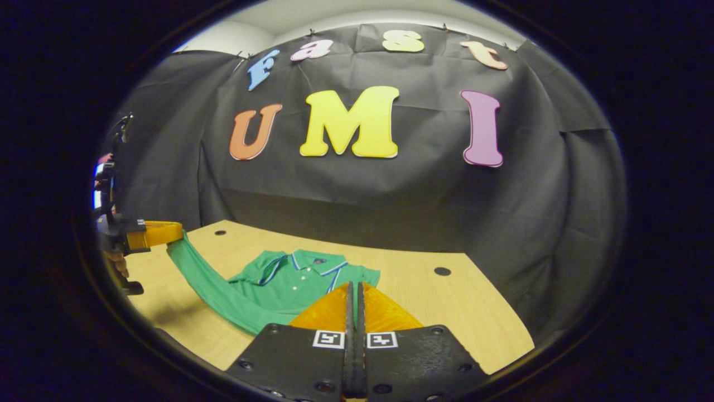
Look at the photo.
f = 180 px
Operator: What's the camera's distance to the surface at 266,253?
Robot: 50.2 centimeters
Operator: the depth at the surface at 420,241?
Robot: 60.0 centimeters
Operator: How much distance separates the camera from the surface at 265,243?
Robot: 57.9 centimeters
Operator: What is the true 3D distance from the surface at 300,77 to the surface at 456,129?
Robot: 70.6 centimeters
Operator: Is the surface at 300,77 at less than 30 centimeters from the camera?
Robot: no
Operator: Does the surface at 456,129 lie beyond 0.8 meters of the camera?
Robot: no
